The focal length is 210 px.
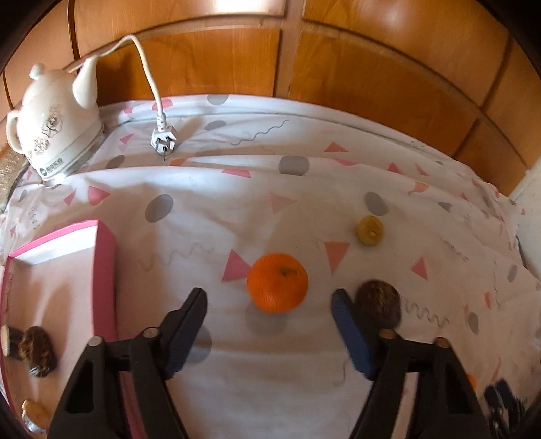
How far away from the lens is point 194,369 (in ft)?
0.356

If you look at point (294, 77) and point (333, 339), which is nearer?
point (333, 339)

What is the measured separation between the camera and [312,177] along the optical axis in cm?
20.0

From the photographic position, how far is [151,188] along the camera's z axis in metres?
0.177

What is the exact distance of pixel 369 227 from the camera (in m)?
0.166

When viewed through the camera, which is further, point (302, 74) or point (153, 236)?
point (302, 74)

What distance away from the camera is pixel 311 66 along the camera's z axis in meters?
0.217

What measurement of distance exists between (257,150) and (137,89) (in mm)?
256

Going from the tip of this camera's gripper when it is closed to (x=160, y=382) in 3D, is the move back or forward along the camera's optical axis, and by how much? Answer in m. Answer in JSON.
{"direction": "back", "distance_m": 0.085}

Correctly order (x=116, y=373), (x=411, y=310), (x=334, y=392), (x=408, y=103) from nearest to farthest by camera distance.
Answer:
(x=116, y=373), (x=334, y=392), (x=411, y=310), (x=408, y=103)

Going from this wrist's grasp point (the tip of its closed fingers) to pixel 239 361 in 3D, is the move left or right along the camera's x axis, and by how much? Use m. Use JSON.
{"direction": "left", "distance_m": 0.019}

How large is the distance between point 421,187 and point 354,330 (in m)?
0.222

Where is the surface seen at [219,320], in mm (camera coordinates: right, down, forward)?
(-33, 58, 130)

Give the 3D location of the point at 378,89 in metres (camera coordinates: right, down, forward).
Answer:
(0.169, -0.223, 0.226)

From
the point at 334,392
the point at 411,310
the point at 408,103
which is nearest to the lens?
the point at 334,392

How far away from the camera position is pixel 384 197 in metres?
0.207

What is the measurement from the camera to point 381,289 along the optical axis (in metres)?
0.136

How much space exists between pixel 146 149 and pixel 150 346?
24.4 cm

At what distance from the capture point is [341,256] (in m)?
0.168

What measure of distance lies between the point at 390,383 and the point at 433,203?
26.4cm

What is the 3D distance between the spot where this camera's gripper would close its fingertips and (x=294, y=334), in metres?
0.038

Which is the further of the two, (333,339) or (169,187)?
(169,187)

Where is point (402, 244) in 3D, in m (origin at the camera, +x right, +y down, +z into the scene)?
(0.140, 0.010, 0.184)

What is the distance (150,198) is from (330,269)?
174 millimetres

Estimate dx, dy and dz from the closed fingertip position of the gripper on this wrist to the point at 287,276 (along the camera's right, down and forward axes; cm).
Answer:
(1.2, -1.1, -1.1)

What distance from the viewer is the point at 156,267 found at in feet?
0.465

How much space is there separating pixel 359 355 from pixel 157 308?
0.129 meters
